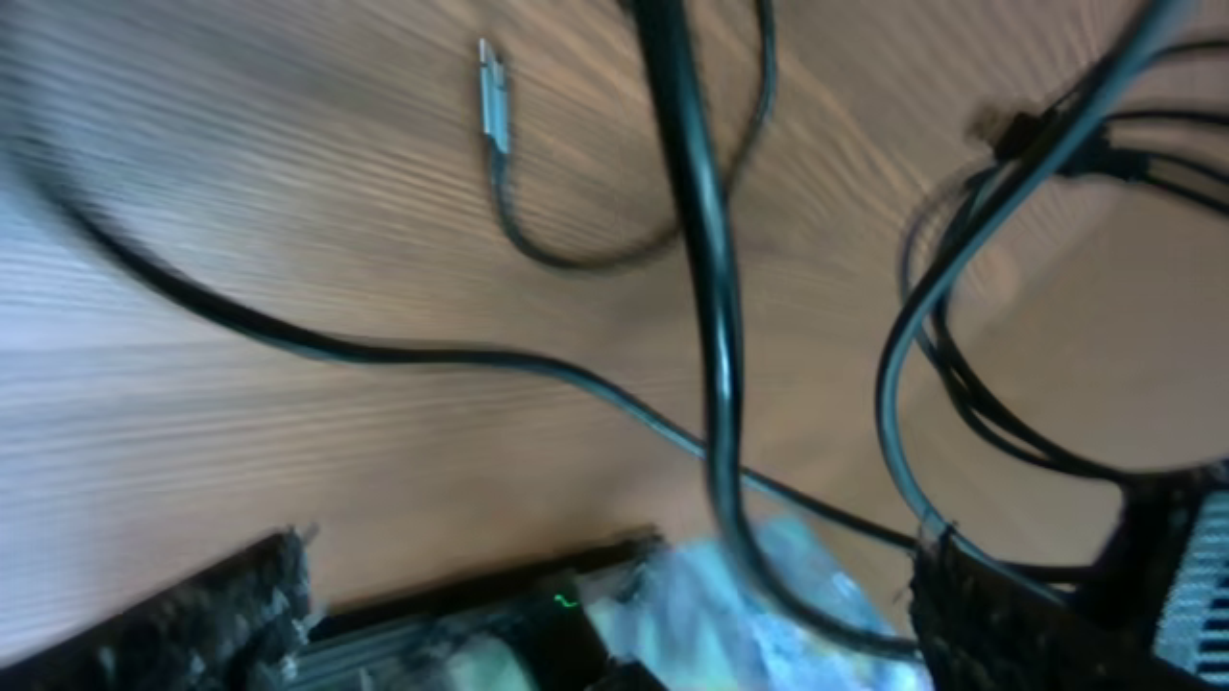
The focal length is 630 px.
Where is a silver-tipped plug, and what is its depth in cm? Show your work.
Location: (492, 73)
Edge pixels: (491, 44), (497, 149)
Span in the image = sqrt((497 - 491)^2 + (149 - 44)^2) = 105 px
Physical span: about 3.3 cm
Depth = focal length * physical span / span in the image = 630 * 3.3 / 105 = 19.8 cm
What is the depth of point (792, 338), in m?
0.45
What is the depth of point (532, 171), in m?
0.22
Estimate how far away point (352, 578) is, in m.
0.35
